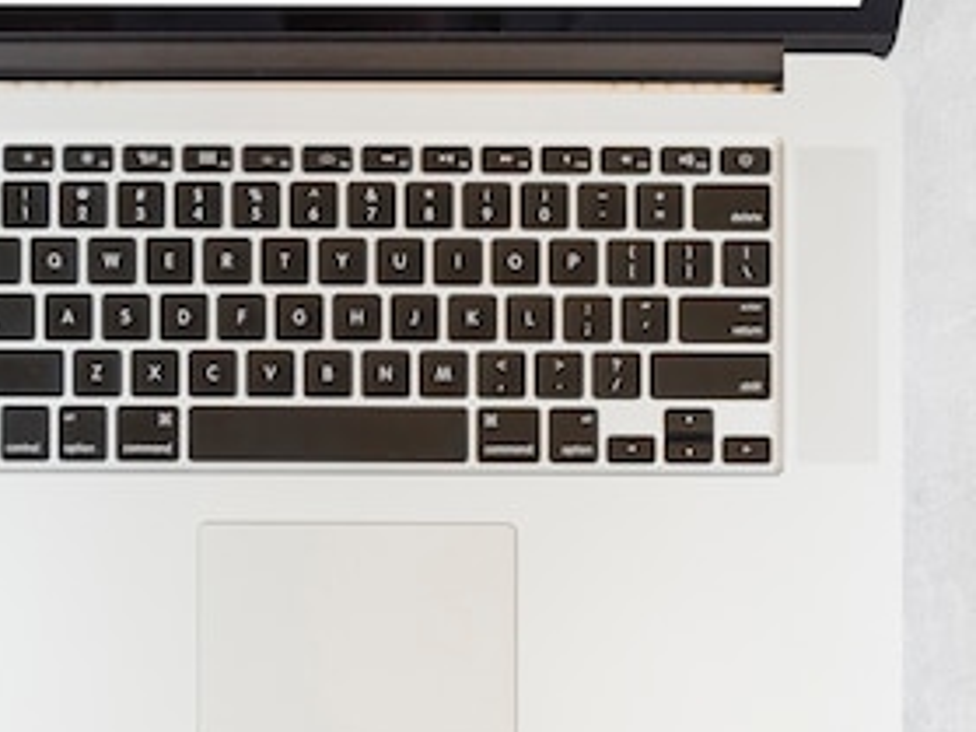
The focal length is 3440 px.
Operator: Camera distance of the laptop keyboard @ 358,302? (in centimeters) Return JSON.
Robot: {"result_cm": 114.1}
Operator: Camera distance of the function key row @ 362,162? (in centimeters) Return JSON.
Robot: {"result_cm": 114.5}
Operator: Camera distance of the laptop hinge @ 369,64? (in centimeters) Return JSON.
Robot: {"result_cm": 114.5}
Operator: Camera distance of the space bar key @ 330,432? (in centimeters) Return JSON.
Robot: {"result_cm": 113.8}
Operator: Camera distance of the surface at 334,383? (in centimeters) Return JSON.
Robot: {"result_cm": 113.9}
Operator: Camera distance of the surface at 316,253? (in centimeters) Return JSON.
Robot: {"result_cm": 114.2}
